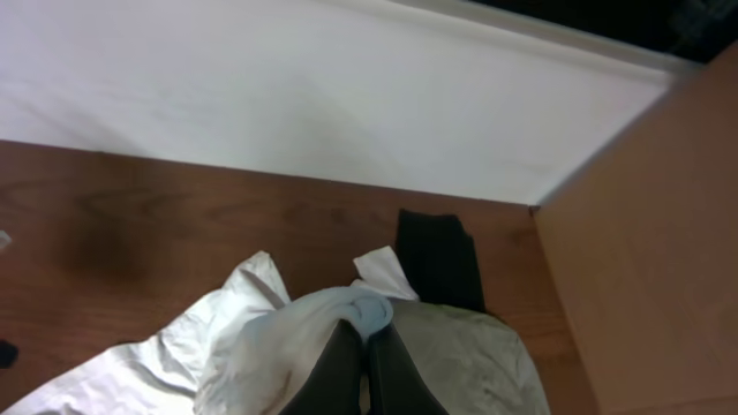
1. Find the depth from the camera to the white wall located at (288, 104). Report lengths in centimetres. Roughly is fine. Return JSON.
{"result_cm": 60}
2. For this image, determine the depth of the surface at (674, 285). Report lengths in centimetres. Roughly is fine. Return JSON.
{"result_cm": 55}
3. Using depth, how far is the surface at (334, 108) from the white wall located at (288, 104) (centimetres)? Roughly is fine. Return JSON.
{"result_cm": 7}
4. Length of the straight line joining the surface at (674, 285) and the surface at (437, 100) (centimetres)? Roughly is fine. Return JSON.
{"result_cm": 45}
